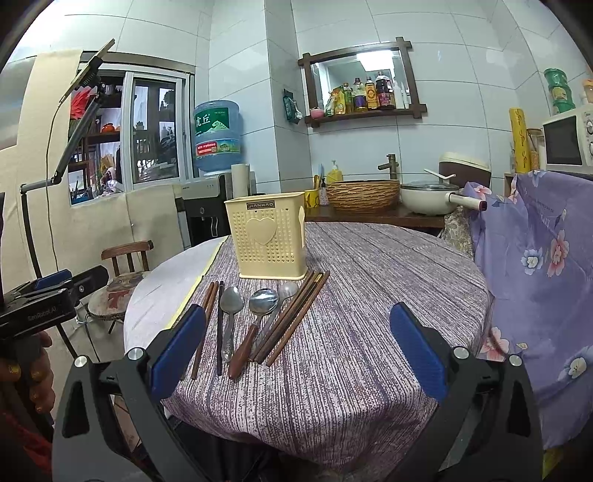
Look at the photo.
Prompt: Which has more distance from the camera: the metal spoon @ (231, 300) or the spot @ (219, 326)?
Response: The metal spoon

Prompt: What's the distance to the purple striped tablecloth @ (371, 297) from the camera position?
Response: 33.0 cm

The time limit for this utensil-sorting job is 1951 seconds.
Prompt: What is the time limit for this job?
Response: 1951 seconds

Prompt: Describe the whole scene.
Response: A round table in a tiled kitchen holds a pale yellow plastic basket with spoons and chopsticks laid in front of it. Behind it are a wicker basket, a white pan with a lid, and a mirror with bottles on its shelf. A water dispenser and a wooden chair are on the left, and a microwave stands on a purple floral cloth on the right.

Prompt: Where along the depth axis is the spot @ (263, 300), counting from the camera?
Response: 31.7 cm

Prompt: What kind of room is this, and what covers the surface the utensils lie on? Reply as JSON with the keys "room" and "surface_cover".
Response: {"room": "kitchen or dining area", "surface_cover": "streaked grey-purple and white tablecloth"}

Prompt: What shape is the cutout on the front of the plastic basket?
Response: The cutout area on the front of the basket is heart-shaped.

